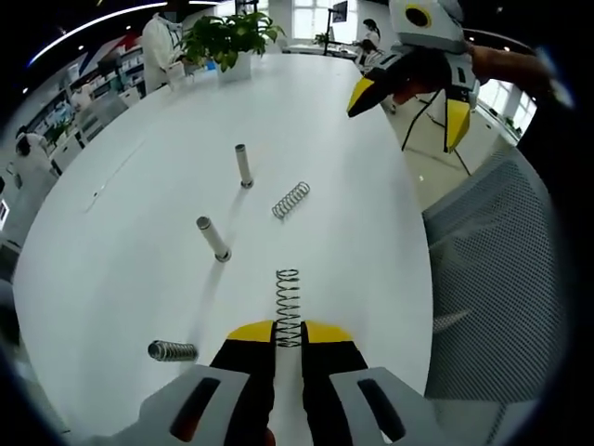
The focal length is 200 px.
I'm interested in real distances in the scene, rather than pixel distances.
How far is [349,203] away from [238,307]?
168 mm

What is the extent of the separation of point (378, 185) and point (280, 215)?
143 mm

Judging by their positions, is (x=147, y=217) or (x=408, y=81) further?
(x=147, y=217)

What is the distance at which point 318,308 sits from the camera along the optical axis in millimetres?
163

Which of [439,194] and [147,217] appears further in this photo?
[439,194]

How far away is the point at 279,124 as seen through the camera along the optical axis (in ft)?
1.102

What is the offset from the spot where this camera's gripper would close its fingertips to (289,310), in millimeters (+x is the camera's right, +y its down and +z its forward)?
(-6, 10, 47)

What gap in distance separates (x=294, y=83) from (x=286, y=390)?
749 mm

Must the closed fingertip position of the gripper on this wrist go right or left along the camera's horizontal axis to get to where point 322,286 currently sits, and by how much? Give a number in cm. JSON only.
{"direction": "right", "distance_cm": 2.4}

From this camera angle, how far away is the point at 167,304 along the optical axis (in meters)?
0.159

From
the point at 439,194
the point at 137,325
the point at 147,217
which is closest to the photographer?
the point at 137,325

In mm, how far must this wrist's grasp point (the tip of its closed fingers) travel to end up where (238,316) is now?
68

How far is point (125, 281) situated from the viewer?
0.167m

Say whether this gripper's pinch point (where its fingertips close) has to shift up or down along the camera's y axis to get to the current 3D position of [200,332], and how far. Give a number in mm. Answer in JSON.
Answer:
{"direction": "down", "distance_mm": 32}

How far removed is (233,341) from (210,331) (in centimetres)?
9.3

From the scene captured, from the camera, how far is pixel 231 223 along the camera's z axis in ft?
0.694

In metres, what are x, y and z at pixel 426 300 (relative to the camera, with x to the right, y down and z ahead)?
(0.142, 0.072, 0.163)

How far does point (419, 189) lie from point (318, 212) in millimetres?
1637

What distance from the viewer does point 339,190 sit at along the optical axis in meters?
0.240

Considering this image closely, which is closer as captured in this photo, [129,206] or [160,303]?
[160,303]

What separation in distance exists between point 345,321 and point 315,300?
1.35 inches

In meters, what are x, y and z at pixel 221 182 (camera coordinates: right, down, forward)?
(-0.095, -0.066, 0.247)

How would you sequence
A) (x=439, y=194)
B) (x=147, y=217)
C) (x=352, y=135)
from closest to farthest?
(x=147, y=217) → (x=352, y=135) → (x=439, y=194)

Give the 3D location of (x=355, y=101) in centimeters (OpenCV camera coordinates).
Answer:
(6.1, -12.6, 15.4)

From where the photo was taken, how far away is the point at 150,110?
0.498 metres

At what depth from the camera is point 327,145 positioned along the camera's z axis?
0.297 metres

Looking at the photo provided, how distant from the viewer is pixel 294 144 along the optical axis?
0.296 meters
